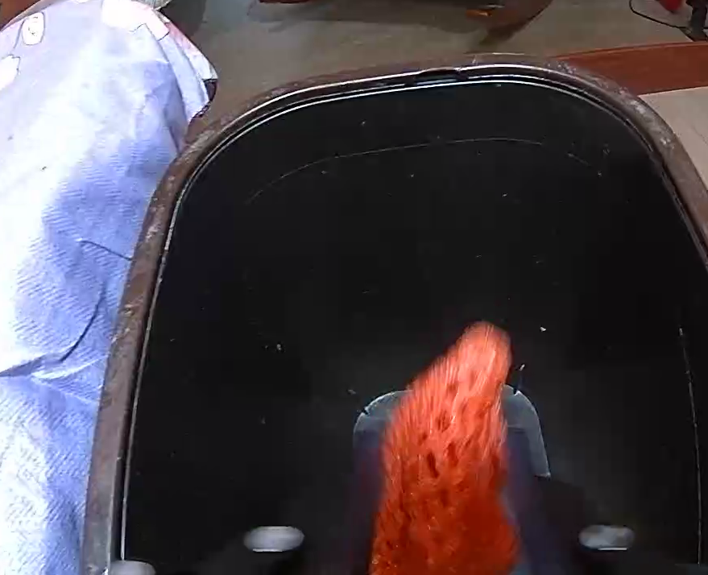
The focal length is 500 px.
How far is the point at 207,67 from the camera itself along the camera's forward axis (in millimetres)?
358

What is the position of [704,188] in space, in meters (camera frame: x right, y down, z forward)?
(0.121, -0.038, 0.141)

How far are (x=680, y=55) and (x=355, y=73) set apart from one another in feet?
3.924

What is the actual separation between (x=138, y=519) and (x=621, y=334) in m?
0.210

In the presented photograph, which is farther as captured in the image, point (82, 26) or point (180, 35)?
point (180, 35)

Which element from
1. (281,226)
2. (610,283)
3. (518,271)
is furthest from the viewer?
(518,271)

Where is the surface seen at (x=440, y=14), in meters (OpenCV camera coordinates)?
(0.192, -0.698, 1.116)

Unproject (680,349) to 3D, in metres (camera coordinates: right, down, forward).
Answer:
(0.116, 0.021, 0.149)

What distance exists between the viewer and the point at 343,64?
105.3cm

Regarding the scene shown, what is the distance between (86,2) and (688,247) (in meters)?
0.418

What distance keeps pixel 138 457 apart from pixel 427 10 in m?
1.286

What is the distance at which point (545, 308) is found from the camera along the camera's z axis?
0.948ft

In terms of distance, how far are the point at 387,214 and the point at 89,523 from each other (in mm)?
201

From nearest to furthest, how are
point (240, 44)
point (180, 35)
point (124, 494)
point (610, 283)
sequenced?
point (124, 494)
point (610, 283)
point (180, 35)
point (240, 44)

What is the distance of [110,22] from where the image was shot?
270 mm

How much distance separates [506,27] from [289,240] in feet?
3.491

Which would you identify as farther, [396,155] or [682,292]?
[396,155]

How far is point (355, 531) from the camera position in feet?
0.272

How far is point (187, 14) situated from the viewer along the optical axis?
1.544 metres

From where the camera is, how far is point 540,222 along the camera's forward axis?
0.793 ft

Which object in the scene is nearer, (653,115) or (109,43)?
(653,115)

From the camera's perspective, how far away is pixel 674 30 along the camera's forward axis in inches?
38.22

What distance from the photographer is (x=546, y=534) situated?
7.7 centimetres
